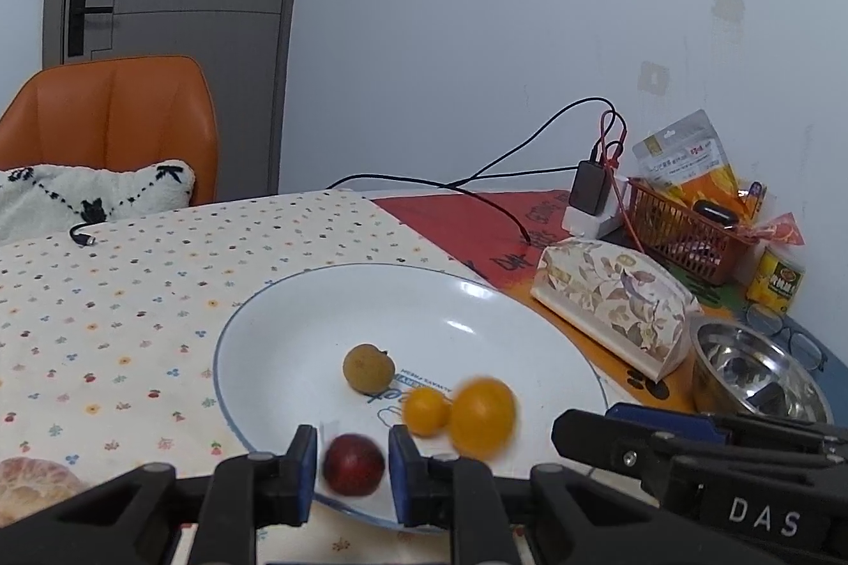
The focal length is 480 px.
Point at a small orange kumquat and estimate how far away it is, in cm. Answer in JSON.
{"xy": [425, 412], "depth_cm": 22.7}
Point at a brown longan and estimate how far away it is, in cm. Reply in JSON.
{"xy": [369, 368], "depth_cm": 25.8}
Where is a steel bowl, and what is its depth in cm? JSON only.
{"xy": [760, 370], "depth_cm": 29.2}
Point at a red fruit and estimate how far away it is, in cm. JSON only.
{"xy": [353, 464], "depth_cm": 14.0}
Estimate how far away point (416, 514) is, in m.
0.10
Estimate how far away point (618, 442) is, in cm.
14.1
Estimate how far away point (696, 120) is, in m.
0.52
